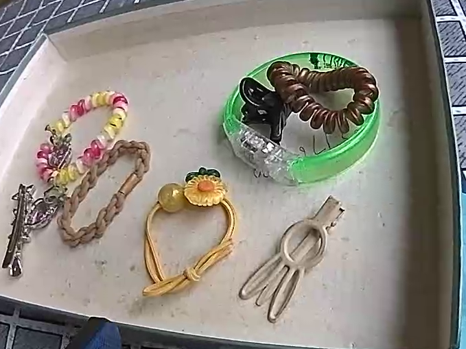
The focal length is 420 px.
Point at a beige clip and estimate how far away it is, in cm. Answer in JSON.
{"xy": [279, 276], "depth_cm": 16.8}
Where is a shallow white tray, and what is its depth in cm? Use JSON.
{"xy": [382, 291], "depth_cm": 15.9}
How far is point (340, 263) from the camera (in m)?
0.17
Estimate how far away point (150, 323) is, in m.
0.17
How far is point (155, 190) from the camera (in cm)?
20.5
